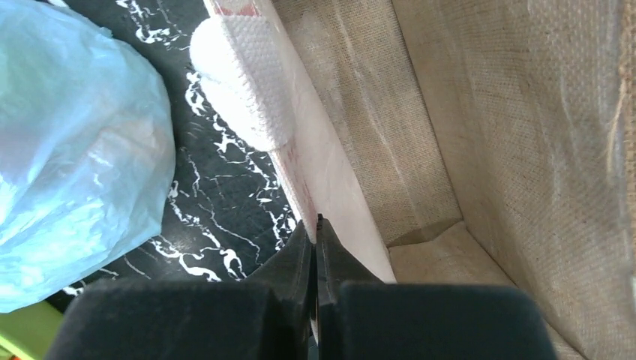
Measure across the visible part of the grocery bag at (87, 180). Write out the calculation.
True size ≈ 21.7 cm
Endpoints: (87, 19), (87, 275)
Apparent size = 275 - 19 = 256 px
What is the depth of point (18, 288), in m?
0.24
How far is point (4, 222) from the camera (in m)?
0.21
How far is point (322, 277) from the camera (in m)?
0.08
